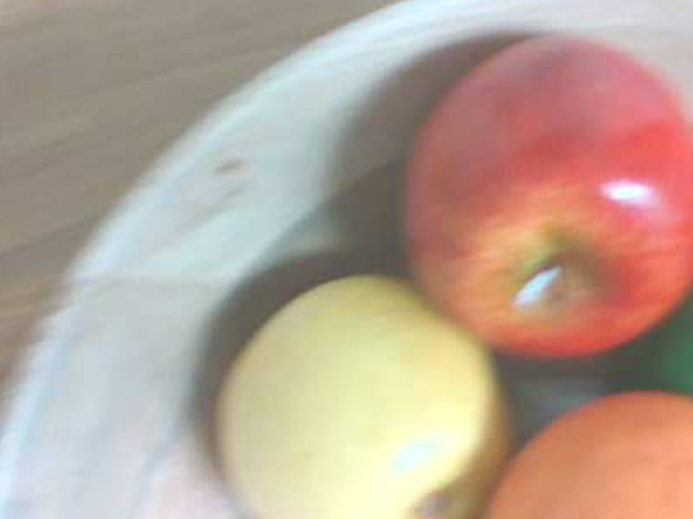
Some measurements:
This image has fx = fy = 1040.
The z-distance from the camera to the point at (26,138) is 14.8in.
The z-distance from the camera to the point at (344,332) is 11.1in.
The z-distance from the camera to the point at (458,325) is 11.4in.
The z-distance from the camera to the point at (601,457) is 10.0in.
